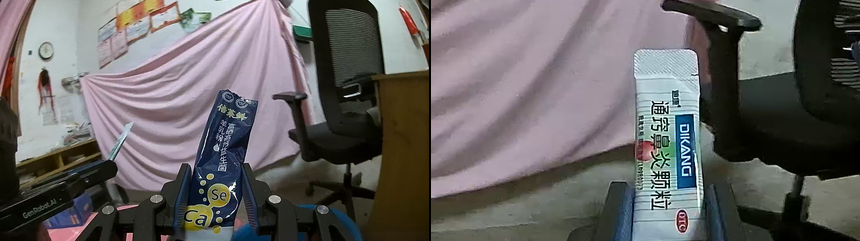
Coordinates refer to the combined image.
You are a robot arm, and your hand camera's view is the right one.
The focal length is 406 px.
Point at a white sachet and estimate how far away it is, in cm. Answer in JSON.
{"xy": [667, 155], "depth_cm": 11.7}
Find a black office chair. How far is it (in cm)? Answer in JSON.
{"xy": [843, 38], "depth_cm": 59.1}
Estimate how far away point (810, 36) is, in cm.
57.9
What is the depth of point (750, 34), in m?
1.24
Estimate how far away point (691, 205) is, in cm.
11.0
